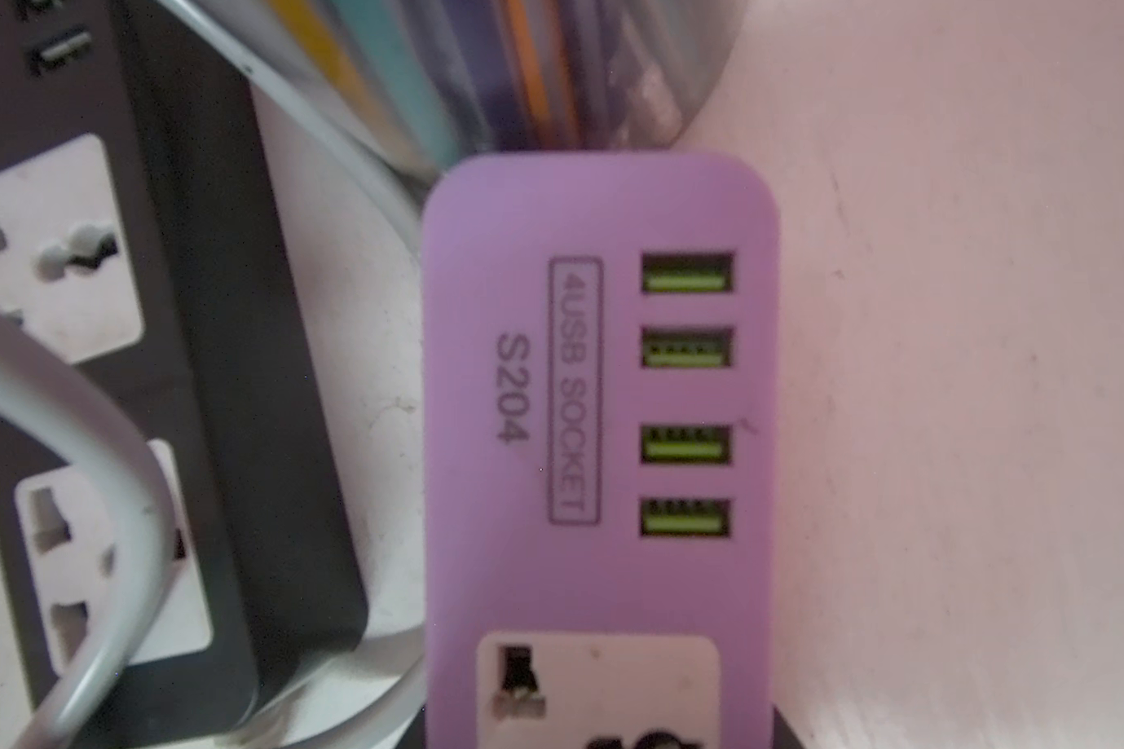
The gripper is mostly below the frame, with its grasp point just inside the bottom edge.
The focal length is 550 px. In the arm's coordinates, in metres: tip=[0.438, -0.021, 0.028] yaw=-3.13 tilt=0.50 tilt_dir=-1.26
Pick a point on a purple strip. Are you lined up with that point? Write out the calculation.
Purple strip: at (598, 440)
Where the gripper would land: (594, 731)
Gap right in the picture ≈ 0.004 m
Gap up in the picture ≈ 0.048 m
Picture right, in the arm's axes = (cos(yaw), sin(yaw)) = (cos(-3.13), sin(-3.13)) = (-1.000, -0.012)
Picture up, in the arm's axes = (-sin(yaw), cos(yaw)) = (0.012, -1.000)
Move = gap right × picture right + gap up × picture up = 0.004 × (-1.000, -0.012) + 0.048 × (0.012, -1.000) = (-0.003, -0.048) m
Target = tip + move = (0.438, -0.021) + (-0.003, -0.048) = (0.435, -0.069) m
Length of the move = √((-0.003)² + (-0.048)²) = 0.048 m
Lined up (within 0.02 m)? 0.048 ≥ 0.02, so no
